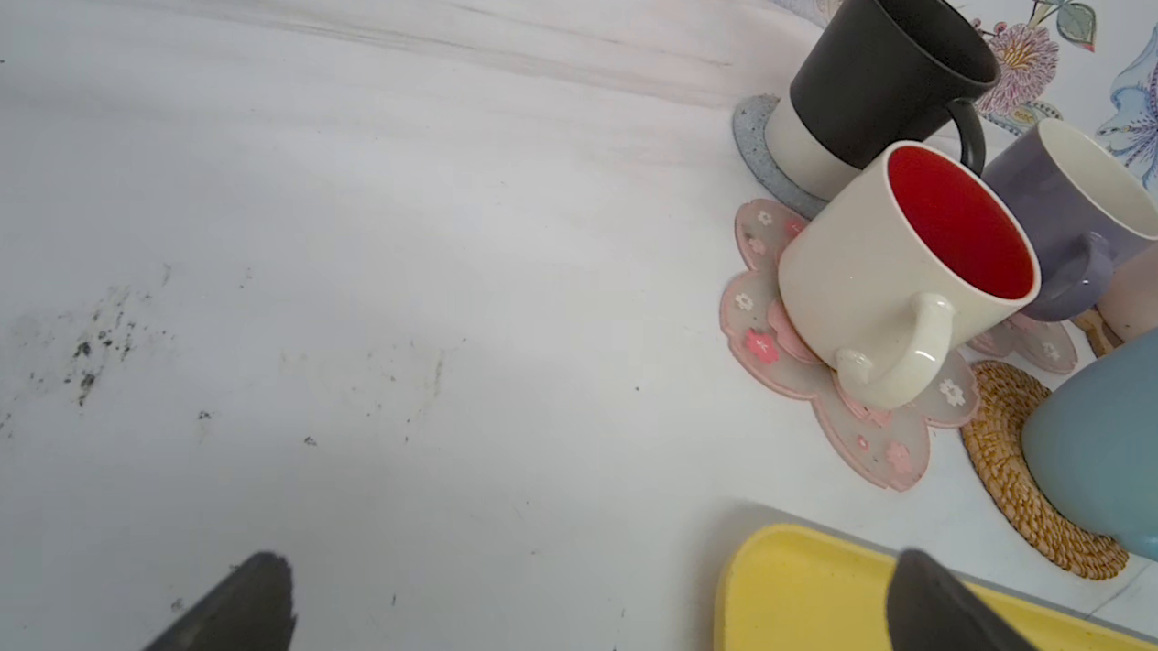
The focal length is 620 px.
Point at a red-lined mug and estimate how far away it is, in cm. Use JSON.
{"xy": [907, 267], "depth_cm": 25.4}
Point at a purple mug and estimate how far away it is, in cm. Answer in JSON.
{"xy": [1085, 211], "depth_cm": 33.4}
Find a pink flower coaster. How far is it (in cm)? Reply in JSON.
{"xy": [877, 439], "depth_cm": 29.4}
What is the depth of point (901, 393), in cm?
24.8
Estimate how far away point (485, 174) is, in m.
0.289
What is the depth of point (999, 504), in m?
0.303
